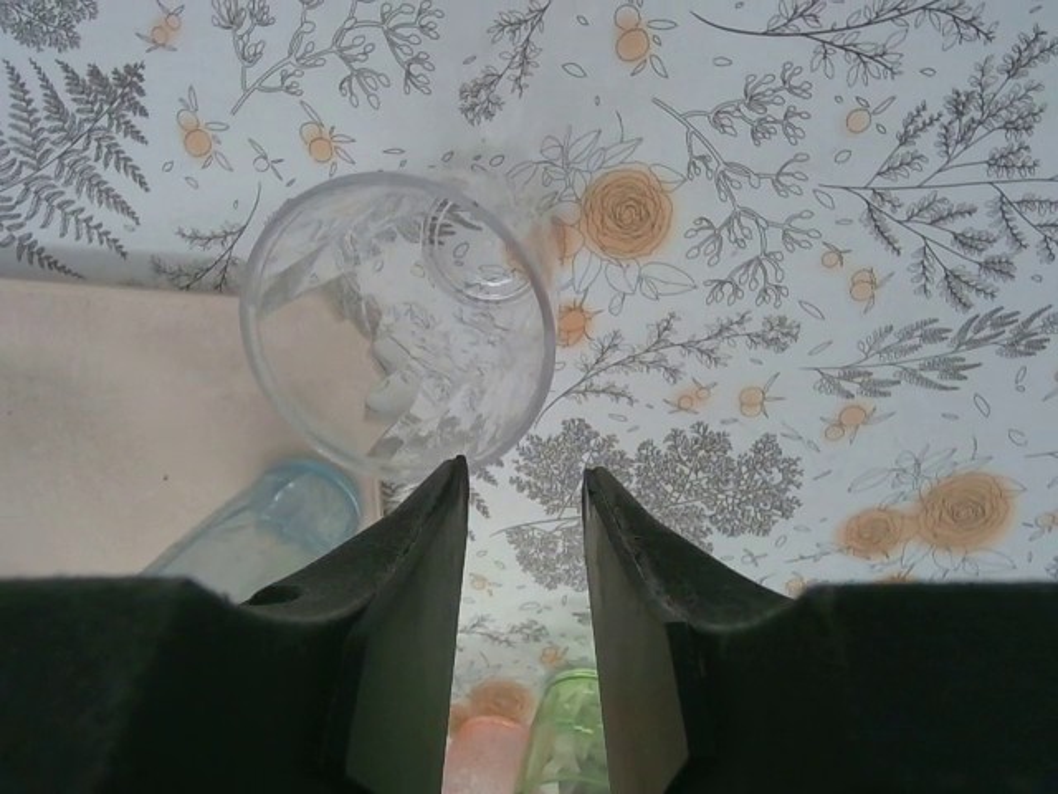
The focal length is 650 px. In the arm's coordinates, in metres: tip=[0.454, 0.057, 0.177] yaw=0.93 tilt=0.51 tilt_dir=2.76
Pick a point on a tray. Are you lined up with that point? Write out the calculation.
Tray: pixel (116, 414)
Spot straight below the gripper: (581, 306)
Offset right in the image: about -0.250 m
Offset up in the image: about -0.068 m
Image right, in the arm's axes = (cos(yaw), sin(yaw)) = (cos(0.93), sin(0.93)) = (0.598, 0.802)
Image up, in the arm's axes = (-sin(yaw), cos(yaw)) = (-0.802, 0.598)
Move = offset right * image right + offset up * image up = -0.250 * (0.598, 0.802) + (-0.068) * (-0.802, 0.598) = (-0.095, -0.241) m
Goal = tip + move = (0.454, 0.057) + (-0.095, -0.241) = (0.359, -0.184) m
Distance to move = sqrt((-0.095)^2 + (-0.241)^2) = 0.259 m
Lined up (within 0.02 m)? 0.259 >= 0.02, so no
